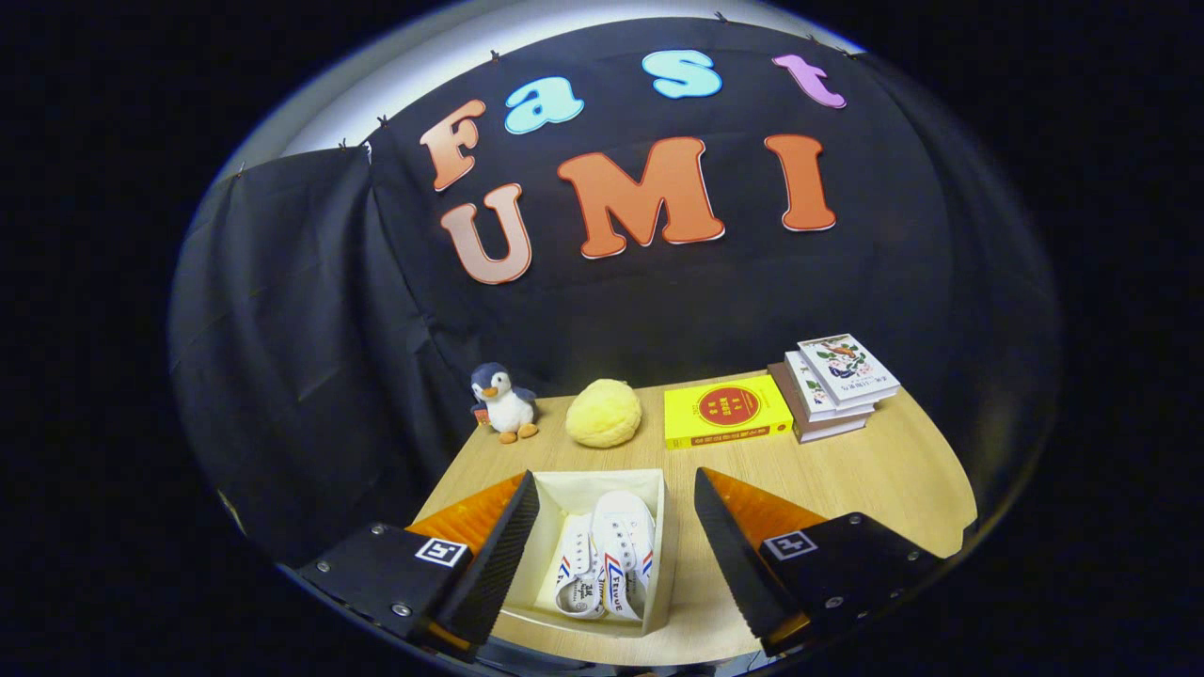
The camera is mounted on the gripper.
In image coordinates where x increases rightward, what sign, negative or positive, does the horizontal displacement from the yellow book to the penguin have?
negative
Which side of the penguin, right or left in the camera view, faces away from the yellow book?
left
